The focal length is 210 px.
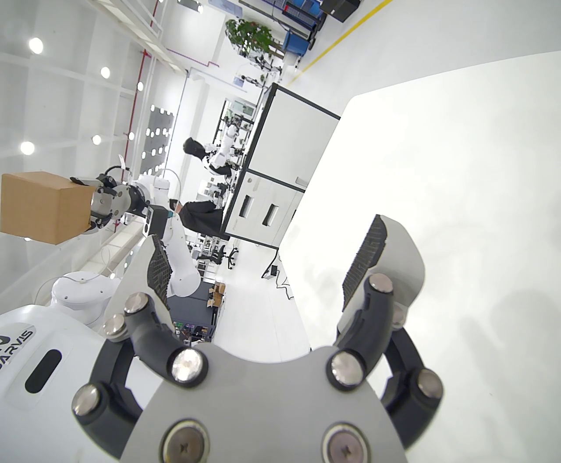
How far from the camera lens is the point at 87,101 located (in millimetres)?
3594

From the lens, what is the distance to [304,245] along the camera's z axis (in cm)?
64.1

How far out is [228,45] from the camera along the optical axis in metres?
4.862

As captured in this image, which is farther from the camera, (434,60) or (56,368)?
(434,60)

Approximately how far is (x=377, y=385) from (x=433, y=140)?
394mm

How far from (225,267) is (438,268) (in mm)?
5301

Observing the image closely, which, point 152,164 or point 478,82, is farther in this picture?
point 152,164

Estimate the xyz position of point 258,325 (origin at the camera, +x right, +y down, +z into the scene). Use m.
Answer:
(-0.140, 1.234, 2.478)

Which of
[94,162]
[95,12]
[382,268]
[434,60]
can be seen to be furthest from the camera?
[94,162]

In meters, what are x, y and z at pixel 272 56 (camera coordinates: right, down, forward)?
(0.055, -3.852, 4.788)

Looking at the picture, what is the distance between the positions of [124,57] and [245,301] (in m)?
5.177

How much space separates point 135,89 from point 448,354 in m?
6.514

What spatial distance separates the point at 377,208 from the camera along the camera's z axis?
1.354 ft

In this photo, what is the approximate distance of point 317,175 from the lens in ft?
2.299

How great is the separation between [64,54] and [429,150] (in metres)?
4.758

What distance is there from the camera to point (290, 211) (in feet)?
3.699

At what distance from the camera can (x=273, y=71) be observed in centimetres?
497.8

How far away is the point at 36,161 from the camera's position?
120.29 inches

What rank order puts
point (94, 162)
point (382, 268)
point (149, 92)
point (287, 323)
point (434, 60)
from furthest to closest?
point (149, 92), point (94, 162), point (287, 323), point (434, 60), point (382, 268)

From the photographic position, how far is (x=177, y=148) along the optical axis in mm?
5628

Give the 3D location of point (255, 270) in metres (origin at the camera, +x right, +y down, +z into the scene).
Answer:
(-0.233, 0.747, 3.232)

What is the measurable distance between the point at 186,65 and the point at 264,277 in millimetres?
5495

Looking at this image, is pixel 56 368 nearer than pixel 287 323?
Yes
